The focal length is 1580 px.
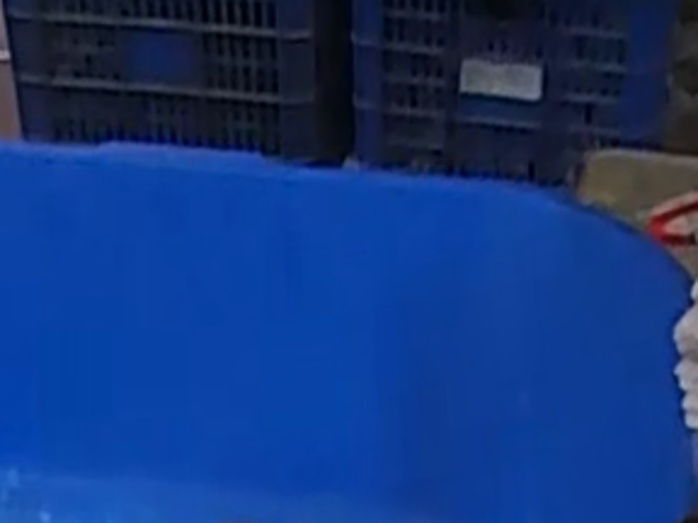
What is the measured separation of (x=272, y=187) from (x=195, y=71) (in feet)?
4.637

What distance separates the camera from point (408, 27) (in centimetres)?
210.7

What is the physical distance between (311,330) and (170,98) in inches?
55.30

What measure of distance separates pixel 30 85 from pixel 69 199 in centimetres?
137.8

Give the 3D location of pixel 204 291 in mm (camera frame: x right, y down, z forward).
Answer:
(-74, 16, 825)

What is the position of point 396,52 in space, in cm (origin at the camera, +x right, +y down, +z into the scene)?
(6.5, -28.6, 215.4)

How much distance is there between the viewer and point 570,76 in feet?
7.205

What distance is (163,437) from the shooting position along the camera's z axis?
0.892 metres

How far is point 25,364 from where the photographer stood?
34.94 inches

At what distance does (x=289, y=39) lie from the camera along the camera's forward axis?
211.7 centimetres

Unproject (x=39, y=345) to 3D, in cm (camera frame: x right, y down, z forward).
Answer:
(-16.8, 4.6, 88.0)

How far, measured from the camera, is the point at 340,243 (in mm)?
765

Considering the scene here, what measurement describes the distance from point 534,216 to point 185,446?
0.884 ft

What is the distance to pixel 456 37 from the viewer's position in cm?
212.1

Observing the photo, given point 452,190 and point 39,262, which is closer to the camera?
point 452,190

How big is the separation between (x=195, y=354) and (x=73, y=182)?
0.121 meters

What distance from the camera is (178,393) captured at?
2.885 feet

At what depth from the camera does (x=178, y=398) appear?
88.1cm

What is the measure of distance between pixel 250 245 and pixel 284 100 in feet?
4.643
